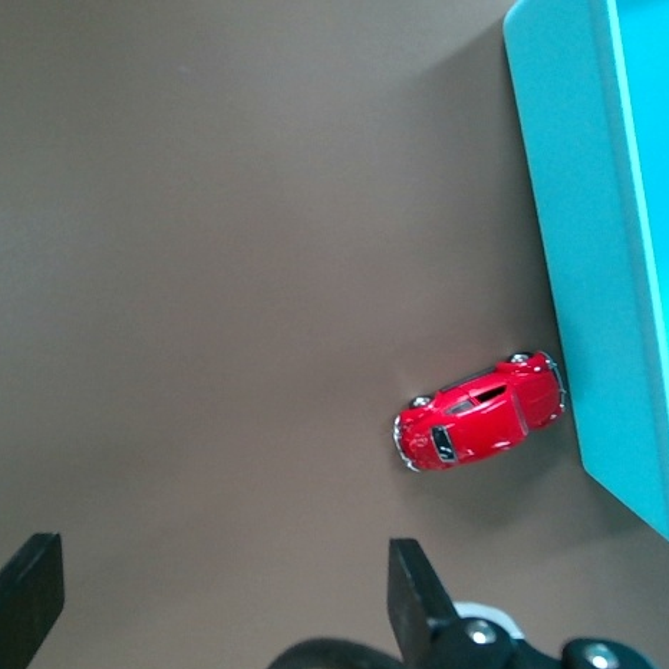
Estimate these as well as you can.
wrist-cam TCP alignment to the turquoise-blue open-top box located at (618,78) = right by 13.4 centimetres, up by 14.9 centimetres
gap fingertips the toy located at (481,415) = 16.2 centimetres
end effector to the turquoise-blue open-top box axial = 4.5 centimetres
